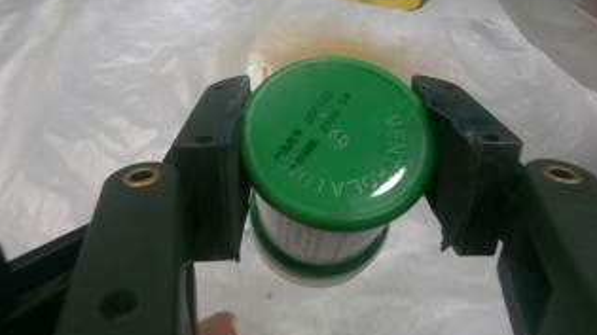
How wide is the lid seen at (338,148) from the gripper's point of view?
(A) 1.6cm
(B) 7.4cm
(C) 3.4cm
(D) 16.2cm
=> C
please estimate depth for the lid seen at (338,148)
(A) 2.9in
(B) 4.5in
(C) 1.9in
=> A
